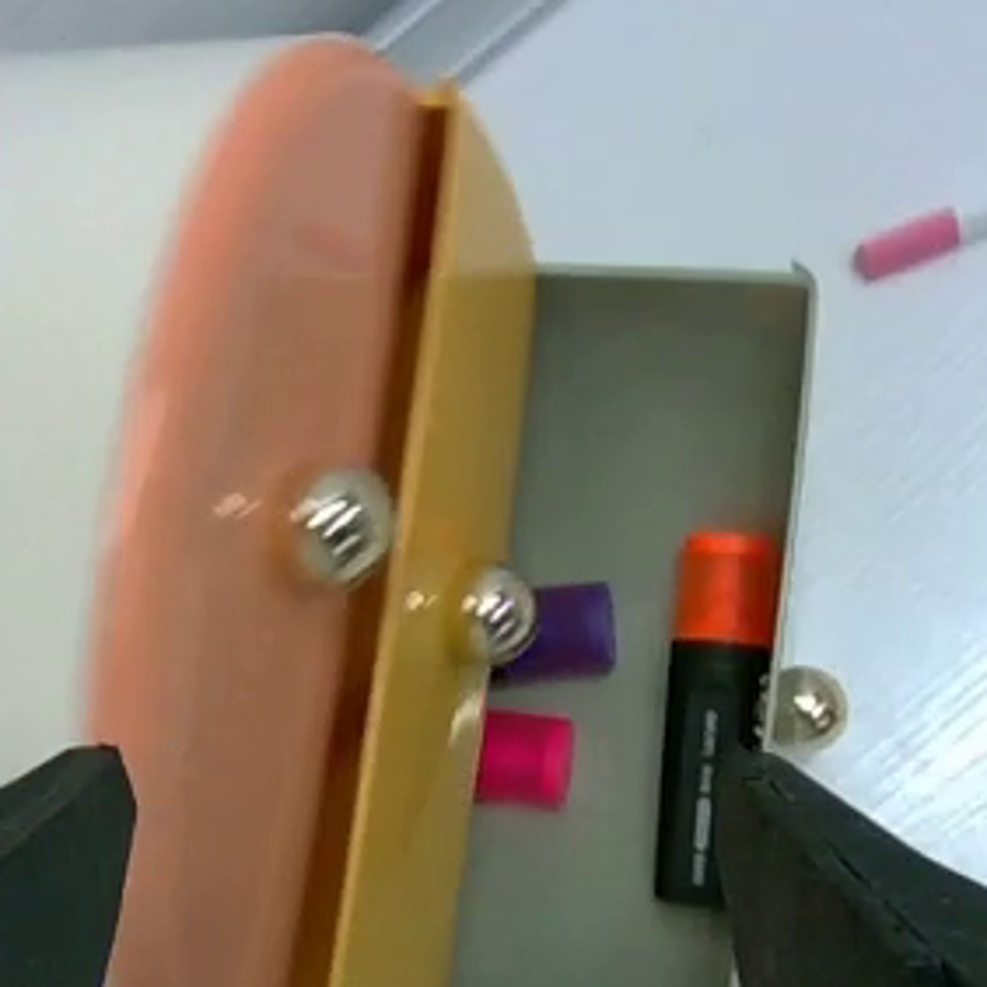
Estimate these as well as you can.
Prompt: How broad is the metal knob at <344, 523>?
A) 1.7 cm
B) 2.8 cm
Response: A) 1.7 cm

